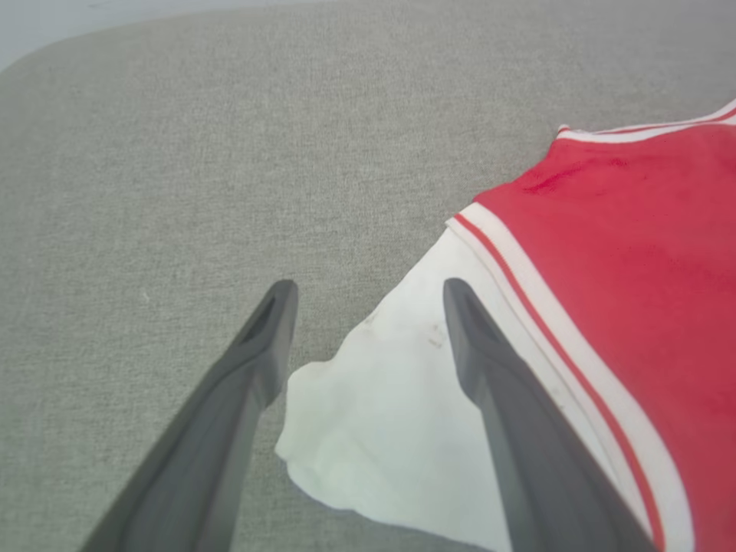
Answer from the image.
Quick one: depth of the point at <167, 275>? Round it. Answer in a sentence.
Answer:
It's 19cm away.
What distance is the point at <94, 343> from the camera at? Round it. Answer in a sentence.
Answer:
I'd say 17cm.
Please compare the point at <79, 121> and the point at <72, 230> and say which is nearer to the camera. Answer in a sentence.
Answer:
I'd say the point at <72, 230>.
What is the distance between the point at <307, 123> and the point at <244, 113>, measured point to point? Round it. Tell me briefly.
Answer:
4cm or so.
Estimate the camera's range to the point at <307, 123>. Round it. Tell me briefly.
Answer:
22cm, roughly.
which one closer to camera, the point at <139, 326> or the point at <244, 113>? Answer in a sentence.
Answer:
The nearer one is the point at <139, 326>.
